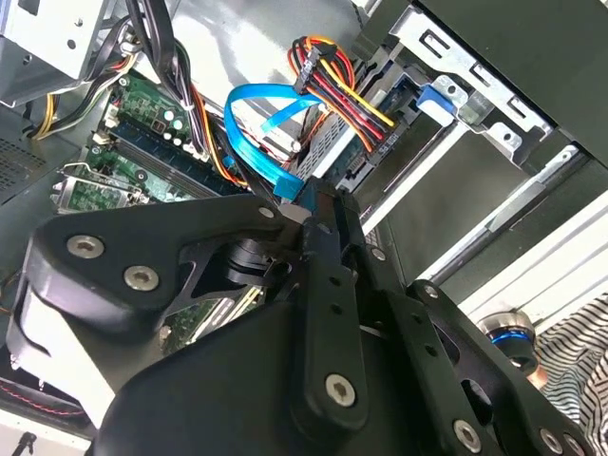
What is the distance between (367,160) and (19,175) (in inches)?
10.61

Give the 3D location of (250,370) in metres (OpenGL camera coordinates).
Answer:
(-0.009, -0.026, -0.067)

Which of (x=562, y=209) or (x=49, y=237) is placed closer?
(x=49, y=237)

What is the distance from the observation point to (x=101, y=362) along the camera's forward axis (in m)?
0.063

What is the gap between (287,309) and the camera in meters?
0.085

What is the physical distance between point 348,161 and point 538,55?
0.090 m

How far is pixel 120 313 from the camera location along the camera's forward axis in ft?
0.212

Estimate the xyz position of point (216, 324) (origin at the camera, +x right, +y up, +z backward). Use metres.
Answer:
(-0.080, -0.092, -0.352)

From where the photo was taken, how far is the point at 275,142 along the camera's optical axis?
1.100ft

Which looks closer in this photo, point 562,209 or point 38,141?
point 562,209

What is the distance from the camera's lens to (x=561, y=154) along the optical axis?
0.542 ft

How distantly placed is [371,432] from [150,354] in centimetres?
4.3

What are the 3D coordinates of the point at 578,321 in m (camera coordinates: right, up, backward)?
(0.497, -0.172, -0.671)

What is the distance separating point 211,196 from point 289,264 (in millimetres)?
241

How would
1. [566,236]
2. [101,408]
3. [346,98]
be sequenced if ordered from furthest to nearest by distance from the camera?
[566,236]
[346,98]
[101,408]

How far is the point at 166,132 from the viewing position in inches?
12.55

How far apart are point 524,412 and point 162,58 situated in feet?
0.736

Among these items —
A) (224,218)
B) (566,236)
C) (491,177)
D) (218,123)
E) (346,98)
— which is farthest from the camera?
(566,236)

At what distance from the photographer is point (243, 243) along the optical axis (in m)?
0.105

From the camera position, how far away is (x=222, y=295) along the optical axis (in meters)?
0.108

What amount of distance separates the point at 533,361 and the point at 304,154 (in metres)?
0.367

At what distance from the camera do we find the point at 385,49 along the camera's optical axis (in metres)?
0.219
